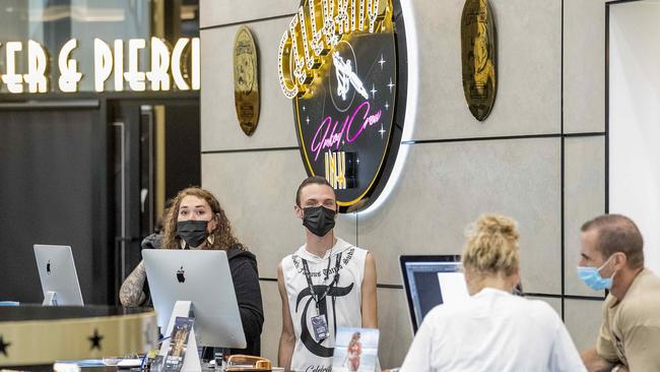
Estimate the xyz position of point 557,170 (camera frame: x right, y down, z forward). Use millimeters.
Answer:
(1071, -74, 8127)

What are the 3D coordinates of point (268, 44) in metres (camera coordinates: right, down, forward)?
(-0.39, -0.89, 10.85)

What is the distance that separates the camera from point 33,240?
50.6 ft

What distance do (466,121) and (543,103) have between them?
688mm

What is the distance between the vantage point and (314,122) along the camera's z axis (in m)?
10.2

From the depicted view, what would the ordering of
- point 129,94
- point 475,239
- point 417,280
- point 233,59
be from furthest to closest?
point 129,94 → point 233,59 → point 417,280 → point 475,239

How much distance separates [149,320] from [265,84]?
6.81 meters

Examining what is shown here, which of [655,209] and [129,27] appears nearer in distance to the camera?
[655,209]

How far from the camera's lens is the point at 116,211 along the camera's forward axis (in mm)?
15216

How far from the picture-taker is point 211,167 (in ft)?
37.8

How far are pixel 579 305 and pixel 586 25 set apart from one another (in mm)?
1281

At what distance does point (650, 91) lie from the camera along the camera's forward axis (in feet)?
26.0

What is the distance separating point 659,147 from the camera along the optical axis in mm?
7940

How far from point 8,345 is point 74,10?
38.6 feet

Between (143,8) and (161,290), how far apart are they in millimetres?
7937

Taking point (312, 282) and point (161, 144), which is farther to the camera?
point (161, 144)

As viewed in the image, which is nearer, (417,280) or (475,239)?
(475,239)

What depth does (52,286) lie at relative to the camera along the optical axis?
9.06 meters

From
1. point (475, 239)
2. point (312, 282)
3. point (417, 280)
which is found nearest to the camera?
point (475, 239)

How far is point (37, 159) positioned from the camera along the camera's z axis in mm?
15504

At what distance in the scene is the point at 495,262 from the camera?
529cm

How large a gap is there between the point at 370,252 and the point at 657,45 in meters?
2.19

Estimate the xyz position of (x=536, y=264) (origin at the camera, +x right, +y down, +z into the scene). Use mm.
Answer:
(985, 375, 8246)
